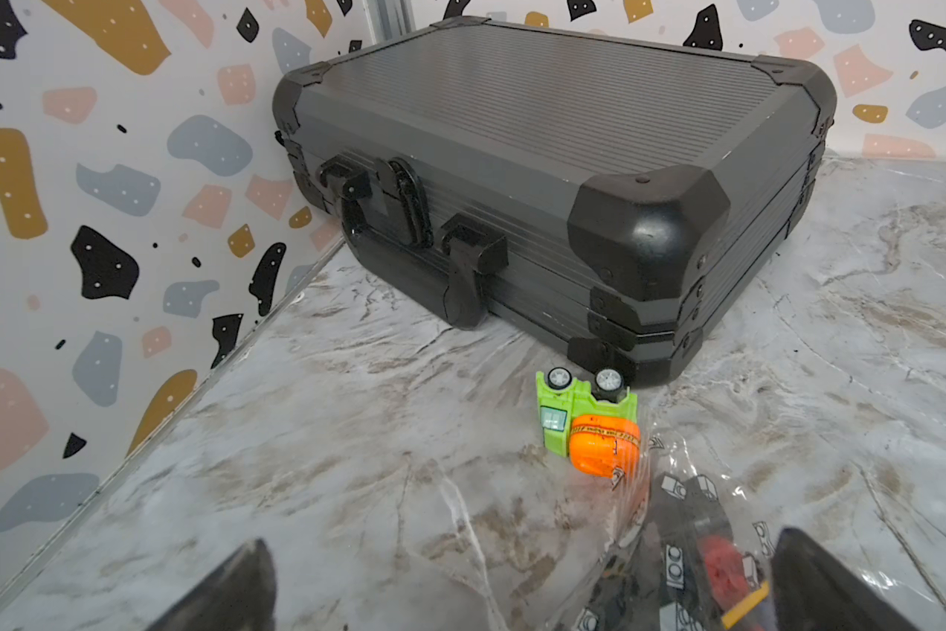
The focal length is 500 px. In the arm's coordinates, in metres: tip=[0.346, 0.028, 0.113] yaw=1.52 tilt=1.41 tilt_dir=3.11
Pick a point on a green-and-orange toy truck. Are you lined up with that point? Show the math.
Green-and-orange toy truck: pixel (587, 424)
Going straight down, the gripper lands: below the image
Offset right in the image ≈ 0.024 m
Offset up in the image ≈ 0.092 m
Image right, in the arm's axes = (cos(yaw), sin(yaw)) = (cos(1.52), sin(1.52)) = (0.051, 0.999)
Image up, in the arm's axes = (-sin(yaw), cos(yaw)) = (-0.999, 0.051)
Move = offset right × image right + offset up × image up = 0.024 × (0.051, 0.999) + 0.092 × (-0.999, 0.051) = (-0.091, 0.029) m
Goal = tip + move = (0.346, 0.028) + (-0.091, 0.029) = (0.255, 0.057) m
Distance to move = √((-0.091)² + 0.029²) = 0.096 m
Lined up (within 0.02 m)? 0.096 ≥ 0.02, so no
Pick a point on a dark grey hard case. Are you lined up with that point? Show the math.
Dark grey hard case: pixel (550, 176)
Going straight down, the gripper lands: below the image
Offset right in the image ≈ 0.016 m
Offset up in the image ≈ 0.161 m
Image right, in the arm's axes = (cos(yaw), sin(yaw)) = (cos(1.52), sin(1.52)) = (0.051, 0.999)
Image up, in the arm's axes = (-sin(yaw), cos(yaw)) = (-0.999, 0.051)
Move = offset right × image right + offset up × image up = 0.016 × (0.051, 0.999) + 0.161 × (-0.999, 0.051) = (-0.160, 0.024) m
Goal = tip + move = (0.346, 0.028) + (-0.160, 0.024) = (0.186, 0.052) m
Distance to move = √((-0.160)² + 0.024²) = 0.162 m
Lined up (within 0.02 m)? 0.162 ≥ 0.02, so no
